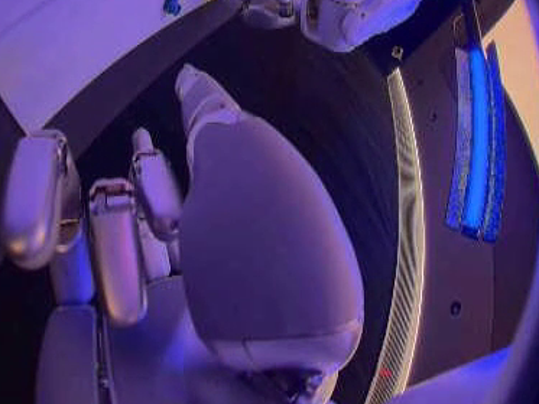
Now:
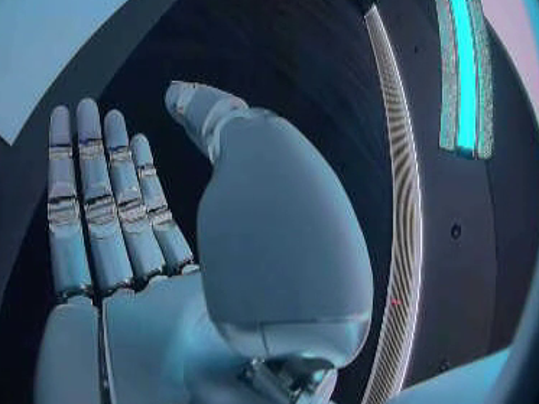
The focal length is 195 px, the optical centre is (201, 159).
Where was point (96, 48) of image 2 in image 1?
[124, 69]
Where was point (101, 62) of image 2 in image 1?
[127, 83]
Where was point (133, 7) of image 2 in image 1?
[164, 38]
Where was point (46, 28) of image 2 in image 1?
[81, 43]
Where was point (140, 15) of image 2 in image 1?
[170, 45]
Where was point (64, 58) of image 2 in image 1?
[93, 73]
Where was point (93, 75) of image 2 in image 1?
[117, 94]
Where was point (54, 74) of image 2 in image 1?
[82, 86]
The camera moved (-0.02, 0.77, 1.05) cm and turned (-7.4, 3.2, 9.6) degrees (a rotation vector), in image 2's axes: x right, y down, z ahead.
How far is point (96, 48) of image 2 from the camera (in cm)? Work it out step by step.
Match in image 1: (124, 69)
Lens distortion: too large to triangulate
Depth ~ 24.3 cm
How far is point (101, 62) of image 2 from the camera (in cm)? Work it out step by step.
Match in image 1: (127, 83)
Lens distortion: too large to triangulate
Depth ~ 27.7 cm
